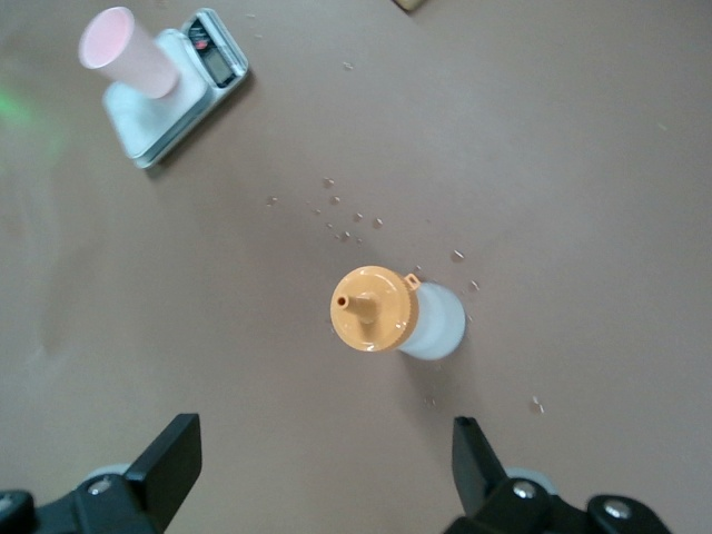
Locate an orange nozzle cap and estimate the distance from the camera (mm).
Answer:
(374, 307), 256 mm

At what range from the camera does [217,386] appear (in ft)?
1.600

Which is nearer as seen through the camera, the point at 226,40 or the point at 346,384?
the point at 346,384

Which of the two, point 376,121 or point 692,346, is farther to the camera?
point 376,121

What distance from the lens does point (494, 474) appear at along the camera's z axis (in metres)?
0.114

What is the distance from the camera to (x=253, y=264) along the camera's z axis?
50.0 cm

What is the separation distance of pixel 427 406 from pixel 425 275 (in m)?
0.123

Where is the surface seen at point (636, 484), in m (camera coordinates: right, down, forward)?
(0.211, 0.164, 0.324)

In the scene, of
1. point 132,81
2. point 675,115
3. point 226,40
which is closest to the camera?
point 675,115

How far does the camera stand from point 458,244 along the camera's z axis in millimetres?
412

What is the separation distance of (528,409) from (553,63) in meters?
0.322

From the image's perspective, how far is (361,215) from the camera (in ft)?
1.504

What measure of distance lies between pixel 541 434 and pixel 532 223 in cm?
18.2

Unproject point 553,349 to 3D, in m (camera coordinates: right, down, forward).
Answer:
(0.165, 0.069, 0.363)

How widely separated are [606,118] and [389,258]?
234 mm

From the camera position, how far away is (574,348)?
358mm

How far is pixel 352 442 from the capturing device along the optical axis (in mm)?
416

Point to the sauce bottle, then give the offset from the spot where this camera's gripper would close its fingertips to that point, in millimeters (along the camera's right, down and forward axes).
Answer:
[434, 324], offset (65, -20, 147)

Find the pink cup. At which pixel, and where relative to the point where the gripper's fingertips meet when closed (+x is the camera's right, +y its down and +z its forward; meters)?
(128, 49), offset (-0.248, -0.306, 0.315)

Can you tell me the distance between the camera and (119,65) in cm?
48.7
